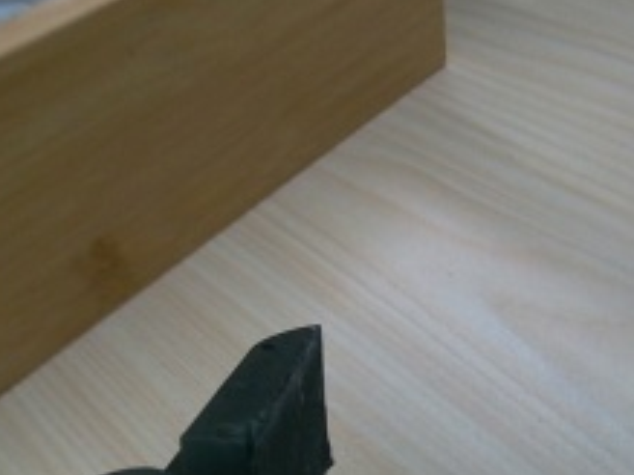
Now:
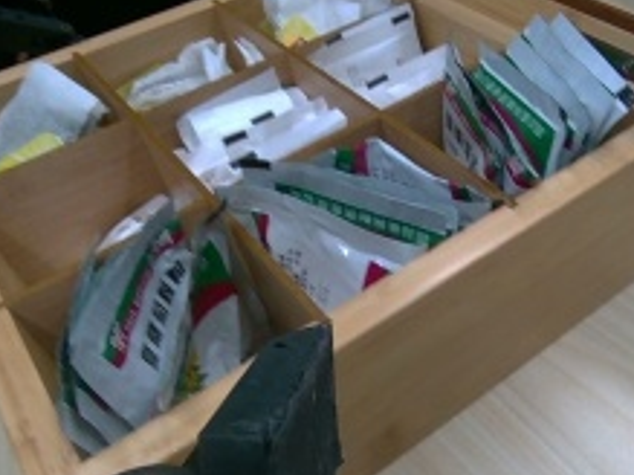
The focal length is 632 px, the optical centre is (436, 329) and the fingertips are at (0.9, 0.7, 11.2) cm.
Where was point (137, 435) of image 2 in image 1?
out of view
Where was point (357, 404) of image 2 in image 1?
[19, 195]
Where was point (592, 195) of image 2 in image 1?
out of view
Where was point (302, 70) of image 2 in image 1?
out of view
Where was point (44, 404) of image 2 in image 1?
out of view
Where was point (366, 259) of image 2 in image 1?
[5, 12]
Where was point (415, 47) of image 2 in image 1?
out of view
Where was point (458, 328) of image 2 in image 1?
[154, 99]
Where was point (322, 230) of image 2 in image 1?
out of view
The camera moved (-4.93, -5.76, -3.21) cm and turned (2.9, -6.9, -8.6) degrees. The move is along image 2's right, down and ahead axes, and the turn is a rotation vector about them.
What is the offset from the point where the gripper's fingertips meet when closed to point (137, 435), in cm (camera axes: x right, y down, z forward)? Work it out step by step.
Same point in image 1: out of view, so can't triangulate
Estimated depth: about 15.1 cm
Right of the camera = (x - centre x) * depth / focal length = (137 - 436) * 15.1 / 632 = -7.1 cm
Down from the camera = (y - centre y) * depth / focal length = (435 - 329) * 15.1 / 632 = 2.5 cm
Offset = (right, down, depth) - fingertips = (-7.1, 2.5, 15.1) - (0.9, 0.7, 11.2) = (-8.0, 1.8, 3.9) cm
Between the fingers? no
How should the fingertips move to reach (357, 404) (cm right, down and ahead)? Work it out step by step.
Same point in image 1: (19, 195)
Lens distortion: small
Corrected for the turn = (19, 195) rotated by (-2.9, 6.9, 8.6) degrees = (144, 185)
Parallax in y = 185 - 404 = -219 px
Pixels from centre = 185 - 329 = -144 px
Depth = (focal length * move down - pixels from centre * move ahead) / parallax = (632 * (-5.76) - (-144) * (-3.21)) / (-219) = (-3640.32 - 462.24) / (-219) = -4102.56 / (-219) = 18.7 cm
Right of the camera = (x - centre x) * depth / focal length = (357 - 436) * 18.7 / 632 = -2.3 cm
Down from the camera = (y - centre y) * depth / focal length = (404 - 329) * 18.7 / 632 = 2.2 cm
Offset = (right, down, depth) - fingertips = (-2.3, 2.2, 18.7) - (0.9, 0.7, 11.2) = (-3.2, 1.5, 7.5) cm
Between the fingers? no
